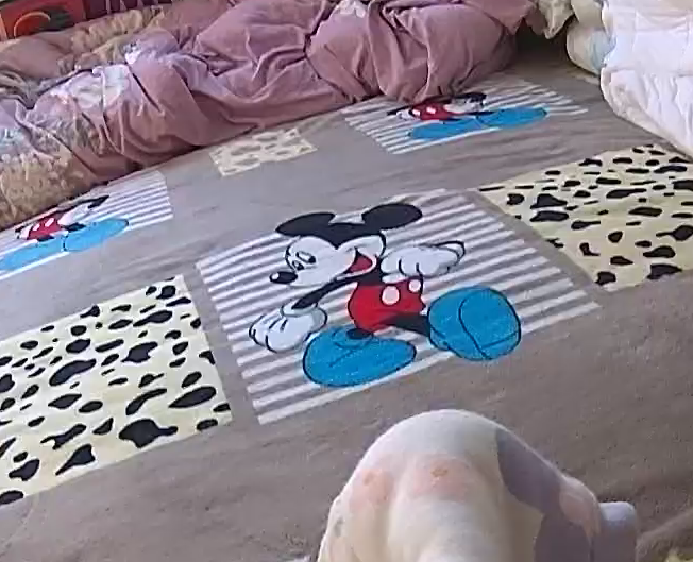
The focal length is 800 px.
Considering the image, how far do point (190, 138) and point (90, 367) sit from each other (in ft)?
1.862

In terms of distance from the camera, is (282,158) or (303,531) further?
(282,158)

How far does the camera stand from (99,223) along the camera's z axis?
1.043 metres

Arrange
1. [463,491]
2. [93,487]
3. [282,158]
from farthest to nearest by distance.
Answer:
[282,158], [93,487], [463,491]

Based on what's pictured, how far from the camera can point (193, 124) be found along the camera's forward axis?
121.4 cm

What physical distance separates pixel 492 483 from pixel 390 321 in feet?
1.733

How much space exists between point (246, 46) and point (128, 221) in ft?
1.397

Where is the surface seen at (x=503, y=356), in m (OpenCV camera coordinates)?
(0.122, 0.058, 0.609)

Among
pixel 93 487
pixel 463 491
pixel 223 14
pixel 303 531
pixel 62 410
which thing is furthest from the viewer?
pixel 223 14

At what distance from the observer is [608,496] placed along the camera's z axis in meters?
0.460

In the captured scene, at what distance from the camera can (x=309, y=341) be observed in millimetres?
682

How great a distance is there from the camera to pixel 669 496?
0.449m

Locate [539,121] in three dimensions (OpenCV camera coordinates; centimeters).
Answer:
(25.6, -22.4, 105.4)

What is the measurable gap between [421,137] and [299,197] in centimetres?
21.3

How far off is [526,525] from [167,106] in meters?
1.146

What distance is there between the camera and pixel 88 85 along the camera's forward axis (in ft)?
4.094

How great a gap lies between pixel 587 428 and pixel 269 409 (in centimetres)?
24.3

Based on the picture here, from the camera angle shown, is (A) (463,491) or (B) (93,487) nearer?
(A) (463,491)

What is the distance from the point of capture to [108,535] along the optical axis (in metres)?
0.521

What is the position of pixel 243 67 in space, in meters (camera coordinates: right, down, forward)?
(-0.173, -0.353, 1.269)

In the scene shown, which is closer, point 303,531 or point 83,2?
point 303,531

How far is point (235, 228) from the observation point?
923mm

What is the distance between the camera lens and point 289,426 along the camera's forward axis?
587 mm
